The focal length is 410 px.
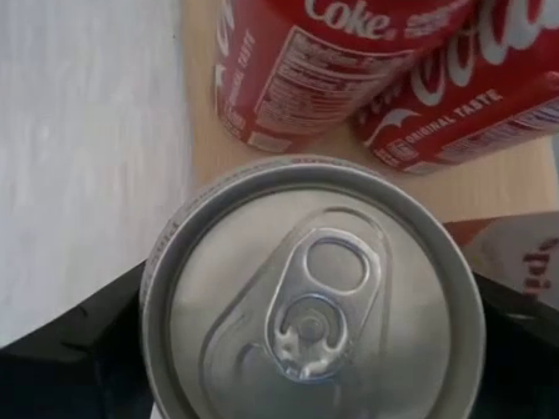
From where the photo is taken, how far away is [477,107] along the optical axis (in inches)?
5.11

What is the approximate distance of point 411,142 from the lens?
16.9 centimetres

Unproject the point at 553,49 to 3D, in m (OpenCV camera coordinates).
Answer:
(0.065, -0.038, 0.100)

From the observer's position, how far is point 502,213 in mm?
215

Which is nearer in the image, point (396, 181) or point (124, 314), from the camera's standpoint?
point (124, 314)

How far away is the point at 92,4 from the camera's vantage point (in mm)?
228

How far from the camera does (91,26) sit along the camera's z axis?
0.226 metres

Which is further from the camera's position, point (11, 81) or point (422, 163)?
point (11, 81)

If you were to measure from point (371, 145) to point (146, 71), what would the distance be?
0.135 m

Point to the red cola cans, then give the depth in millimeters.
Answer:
(354, 49), 93 millimeters

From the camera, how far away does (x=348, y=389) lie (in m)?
0.071

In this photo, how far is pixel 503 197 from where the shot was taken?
21.6 centimetres

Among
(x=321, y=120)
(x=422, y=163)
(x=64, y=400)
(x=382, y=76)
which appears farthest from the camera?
(x=422, y=163)

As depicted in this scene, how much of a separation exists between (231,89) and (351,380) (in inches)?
4.21

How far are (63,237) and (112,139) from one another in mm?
61

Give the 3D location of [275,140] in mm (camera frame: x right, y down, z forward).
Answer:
(-2, -29, 168)

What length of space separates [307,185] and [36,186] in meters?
0.193

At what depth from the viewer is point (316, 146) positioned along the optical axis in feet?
0.646
